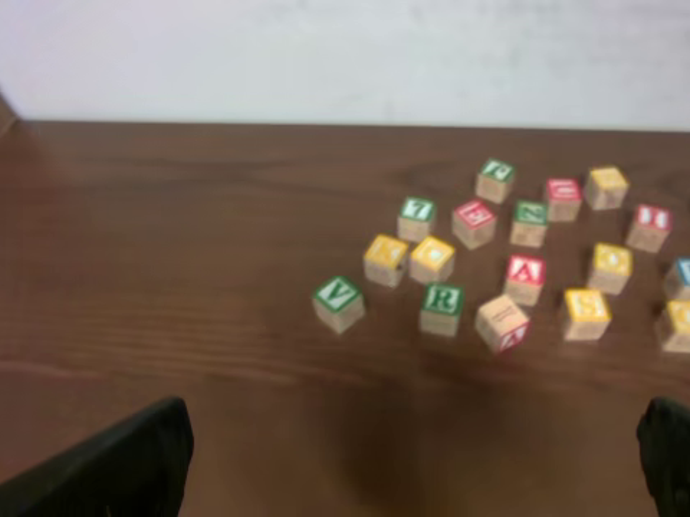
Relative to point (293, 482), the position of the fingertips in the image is higher.
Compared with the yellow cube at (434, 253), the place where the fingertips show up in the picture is lower.
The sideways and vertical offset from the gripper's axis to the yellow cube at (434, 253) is 20mm right and 105mm down.
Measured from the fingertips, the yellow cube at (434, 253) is 319mm away.
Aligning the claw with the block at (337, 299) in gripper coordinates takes 61mm left and 125mm down.
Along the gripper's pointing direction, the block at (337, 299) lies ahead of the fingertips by 256mm.
